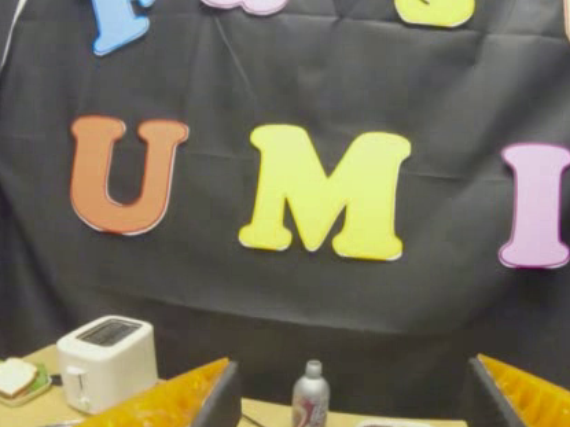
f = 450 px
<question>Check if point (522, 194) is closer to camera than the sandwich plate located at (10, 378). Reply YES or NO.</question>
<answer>NO</answer>
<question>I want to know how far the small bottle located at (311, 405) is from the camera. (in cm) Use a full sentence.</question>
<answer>The small bottle located at (311, 405) is at a depth of 68.0 centimeters.</answer>
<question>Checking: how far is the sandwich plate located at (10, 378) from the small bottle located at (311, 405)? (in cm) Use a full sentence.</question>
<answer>As the crow flies, the sandwich plate located at (10, 378) to the small bottle located at (311, 405) is 60.3 centimeters.</answer>
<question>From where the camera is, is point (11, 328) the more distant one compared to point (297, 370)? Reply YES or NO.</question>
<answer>YES</answer>
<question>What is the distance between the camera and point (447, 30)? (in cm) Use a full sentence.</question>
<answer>The distance between the camera and point (447, 30) comes out to 89.5 centimeters.</answer>
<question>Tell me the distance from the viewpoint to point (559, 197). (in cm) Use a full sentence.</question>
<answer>The camera is separated from point (559, 197) by 81.1 centimeters.</answer>
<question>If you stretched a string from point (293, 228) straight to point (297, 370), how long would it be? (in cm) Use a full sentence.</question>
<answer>The estimated distance from point (297, 370) to point (293, 228) is 36.1 centimeters.</answer>
